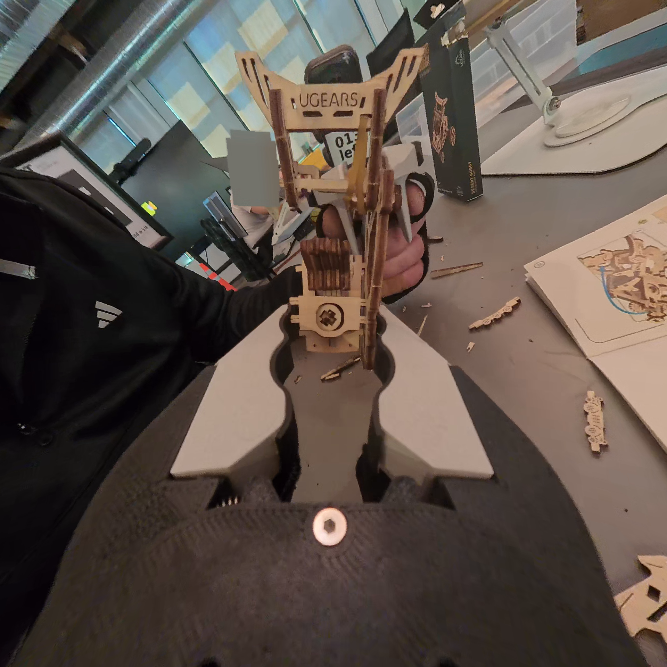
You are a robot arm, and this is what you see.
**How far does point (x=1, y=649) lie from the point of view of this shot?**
About 17.6 cm

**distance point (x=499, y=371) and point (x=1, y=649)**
About 36.5 cm

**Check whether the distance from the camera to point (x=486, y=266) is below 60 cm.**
Yes

